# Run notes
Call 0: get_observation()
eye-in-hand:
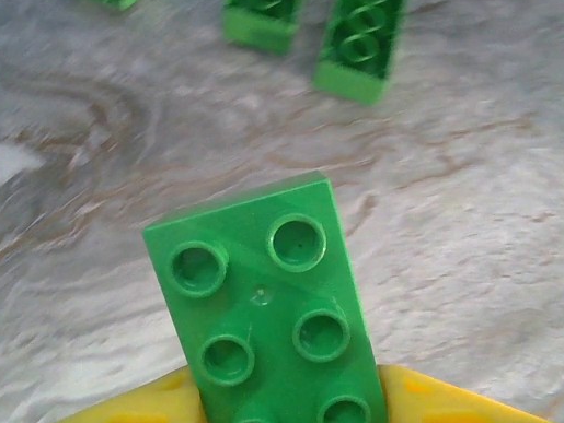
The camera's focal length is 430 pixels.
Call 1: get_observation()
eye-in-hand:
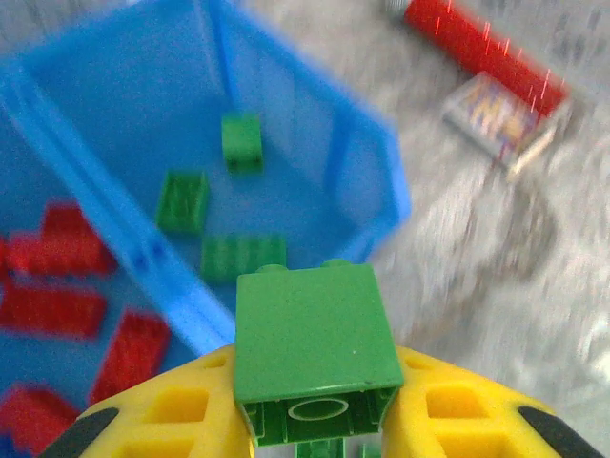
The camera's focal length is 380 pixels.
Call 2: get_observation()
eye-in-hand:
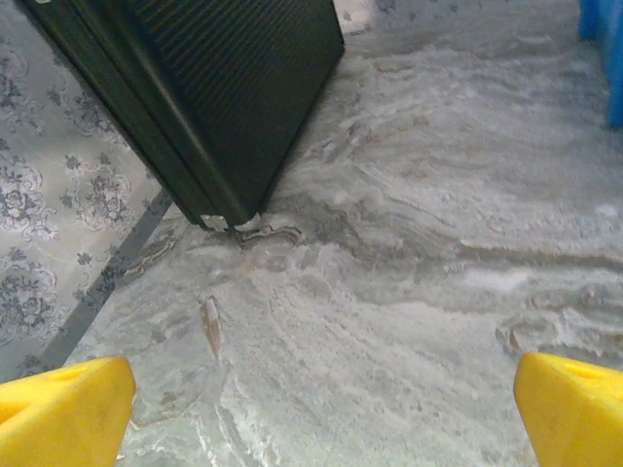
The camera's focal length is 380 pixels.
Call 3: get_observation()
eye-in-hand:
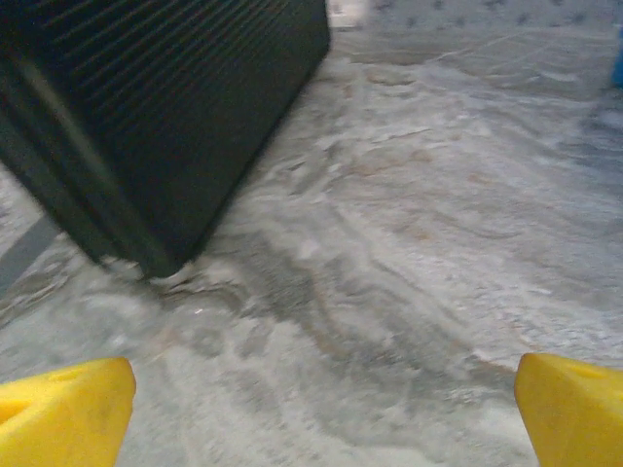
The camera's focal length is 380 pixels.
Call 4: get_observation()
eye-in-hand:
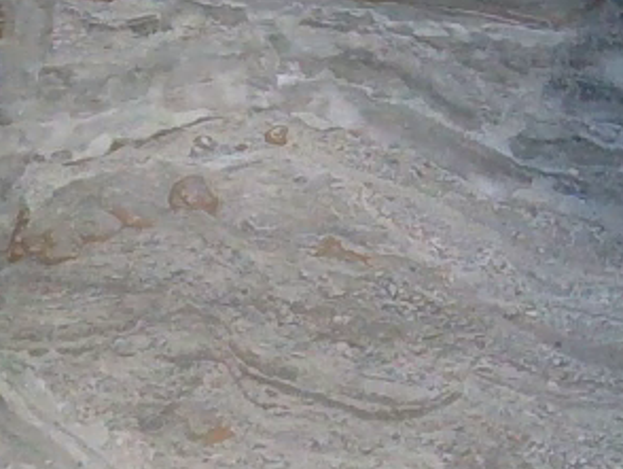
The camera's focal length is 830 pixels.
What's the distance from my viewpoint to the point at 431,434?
7.1 inches
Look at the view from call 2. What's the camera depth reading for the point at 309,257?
11.0 inches
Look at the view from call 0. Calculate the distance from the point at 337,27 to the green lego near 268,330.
6.4 inches
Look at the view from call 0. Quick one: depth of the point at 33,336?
6.3 inches
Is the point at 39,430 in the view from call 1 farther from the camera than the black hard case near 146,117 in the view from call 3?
yes
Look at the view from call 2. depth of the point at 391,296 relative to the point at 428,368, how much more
1.4 inches
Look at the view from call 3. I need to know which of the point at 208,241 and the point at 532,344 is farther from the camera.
the point at 208,241
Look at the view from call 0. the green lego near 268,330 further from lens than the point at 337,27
no
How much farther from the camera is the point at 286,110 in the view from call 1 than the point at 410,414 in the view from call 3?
4.8 inches
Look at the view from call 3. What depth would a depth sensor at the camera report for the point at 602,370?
3.1 inches
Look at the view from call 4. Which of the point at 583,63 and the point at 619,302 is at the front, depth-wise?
the point at 619,302
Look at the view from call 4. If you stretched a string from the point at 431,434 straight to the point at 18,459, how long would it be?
3.5 inches
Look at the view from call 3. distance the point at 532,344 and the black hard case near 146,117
7.9 inches
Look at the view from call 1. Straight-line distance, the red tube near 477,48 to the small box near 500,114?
2.9 inches
